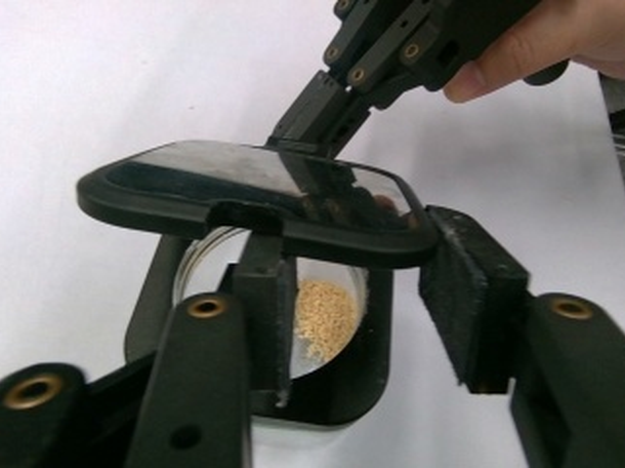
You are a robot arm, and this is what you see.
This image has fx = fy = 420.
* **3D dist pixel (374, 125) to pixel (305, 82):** 0.059m
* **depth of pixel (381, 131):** 0.271m
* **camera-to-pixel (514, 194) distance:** 0.251m
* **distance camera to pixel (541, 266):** 0.227m
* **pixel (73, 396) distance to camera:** 0.057m
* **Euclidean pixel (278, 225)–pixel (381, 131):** 0.202m
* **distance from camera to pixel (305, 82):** 0.290m
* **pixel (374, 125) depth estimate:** 0.272m
